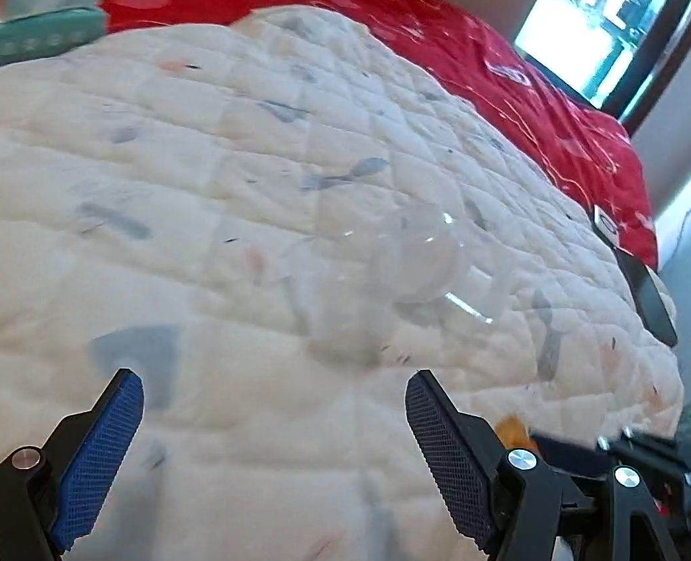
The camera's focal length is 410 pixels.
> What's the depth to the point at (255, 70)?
38.6 cm, roughly.
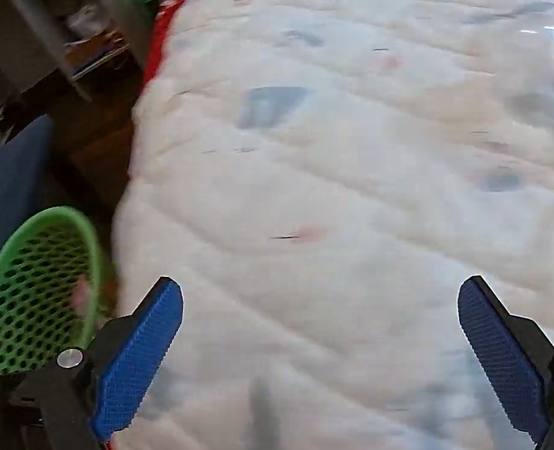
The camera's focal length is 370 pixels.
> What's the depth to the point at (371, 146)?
21.0 cm, roughly.
